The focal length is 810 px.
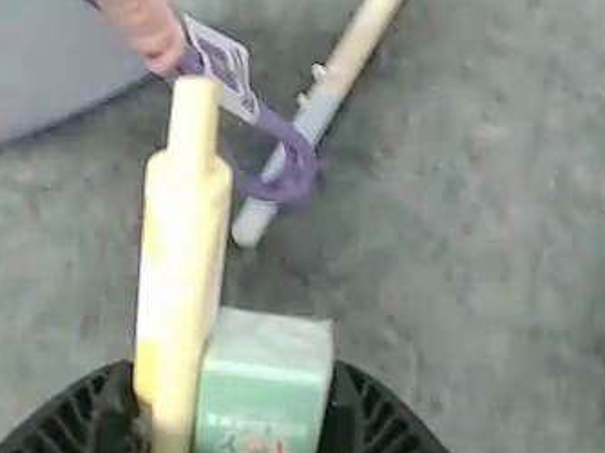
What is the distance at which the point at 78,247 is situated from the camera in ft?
1.148

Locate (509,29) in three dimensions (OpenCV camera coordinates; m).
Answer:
(0.084, -0.079, 0.338)

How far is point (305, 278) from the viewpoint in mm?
327

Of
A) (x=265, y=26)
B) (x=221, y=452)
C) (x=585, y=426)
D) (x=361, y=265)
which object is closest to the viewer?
(x=221, y=452)

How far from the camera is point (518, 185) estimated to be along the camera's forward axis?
32.1cm

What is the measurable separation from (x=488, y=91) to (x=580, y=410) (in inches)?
5.05

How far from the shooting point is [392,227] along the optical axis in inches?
12.83

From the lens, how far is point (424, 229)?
0.323m

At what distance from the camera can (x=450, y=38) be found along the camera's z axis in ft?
1.123

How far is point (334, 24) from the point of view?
0.354m

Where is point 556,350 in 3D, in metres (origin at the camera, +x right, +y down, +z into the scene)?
(0.093, 0.046, 0.301)

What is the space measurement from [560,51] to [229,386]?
0.843 ft

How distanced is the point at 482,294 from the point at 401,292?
0.031 m

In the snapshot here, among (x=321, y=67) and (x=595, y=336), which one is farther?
(x=321, y=67)

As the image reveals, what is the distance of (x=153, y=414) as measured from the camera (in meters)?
0.122

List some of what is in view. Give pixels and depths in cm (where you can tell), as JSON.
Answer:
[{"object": "small green eraser box", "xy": [258, 421], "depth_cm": 12.1}, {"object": "yellow pen", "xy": [172, 294]}]

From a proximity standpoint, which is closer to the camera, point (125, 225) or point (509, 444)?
point (509, 444)

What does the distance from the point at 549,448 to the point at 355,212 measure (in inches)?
4.49
